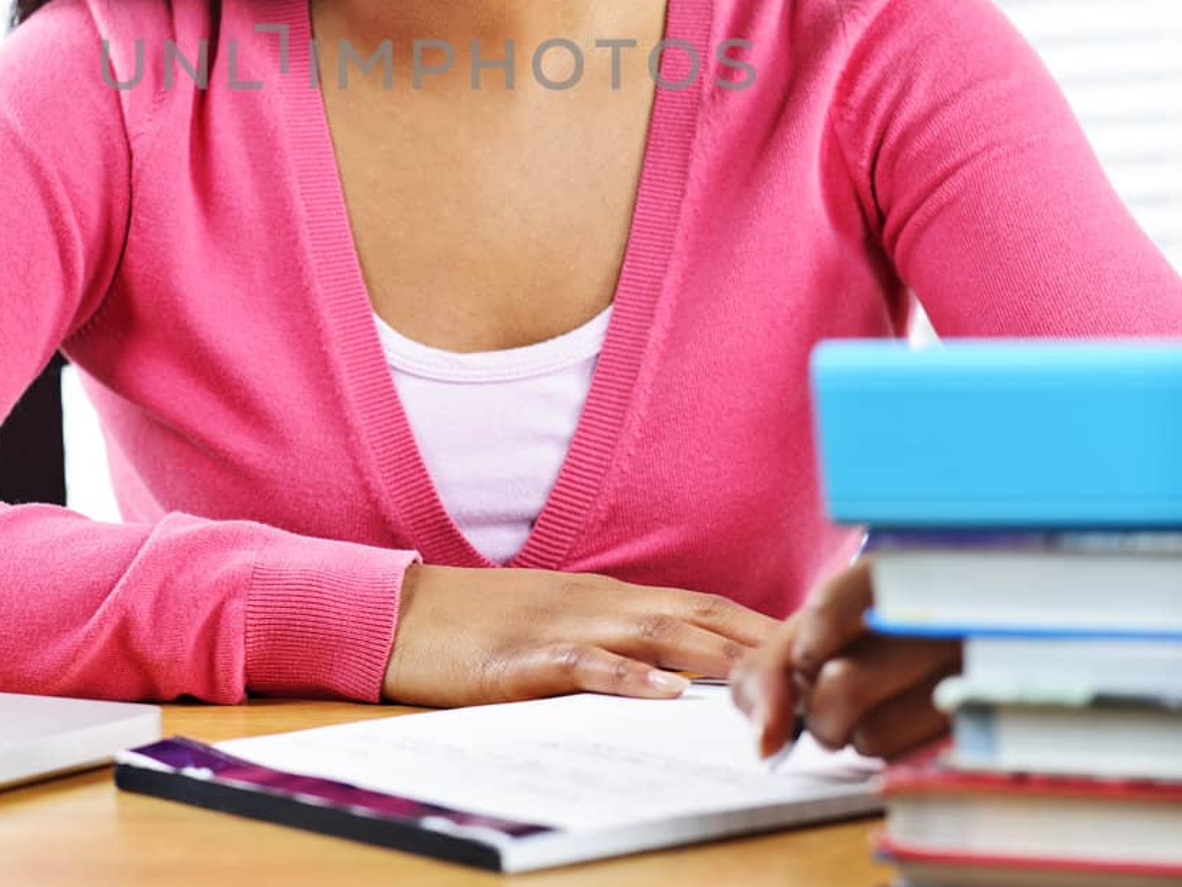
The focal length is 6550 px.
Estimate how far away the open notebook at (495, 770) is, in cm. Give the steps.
Endpoints: (116, 766), (878, 809)
True span: about 21.5 cm
Span in pixels = sqrt((878 - 116)^2 + (809 - 766)^2) = 763 px
Distance from the camera = focal length * true span / span in pixels = 6550 * 21.5 / 763 = 184.6 cm
